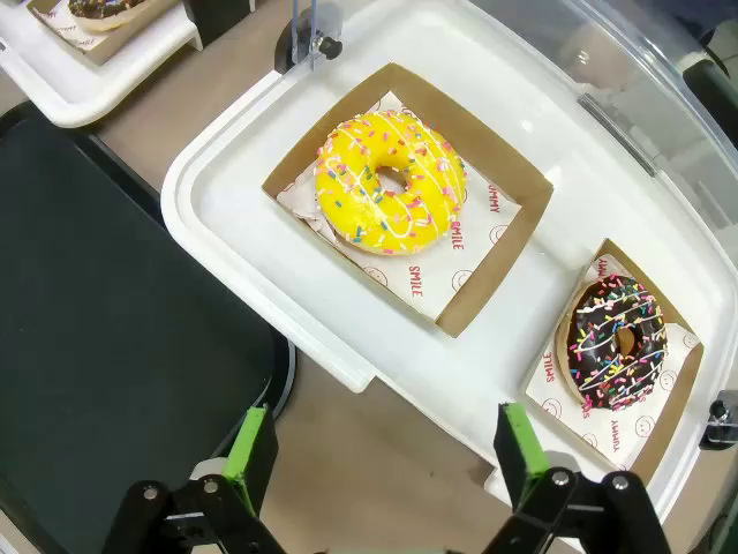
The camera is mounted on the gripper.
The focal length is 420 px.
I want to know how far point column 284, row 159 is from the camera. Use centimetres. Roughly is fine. Somewhere near 23 centimetres.
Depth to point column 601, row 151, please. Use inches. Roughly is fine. Approximately 10 inches.
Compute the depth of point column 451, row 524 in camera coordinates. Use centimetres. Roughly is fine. It's roughly 22 centimetres from the lens.
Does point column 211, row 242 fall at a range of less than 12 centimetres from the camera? No
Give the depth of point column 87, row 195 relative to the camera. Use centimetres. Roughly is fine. Around 27 centimetres.
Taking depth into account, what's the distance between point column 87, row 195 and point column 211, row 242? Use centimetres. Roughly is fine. My estimate is 14 centimetres.
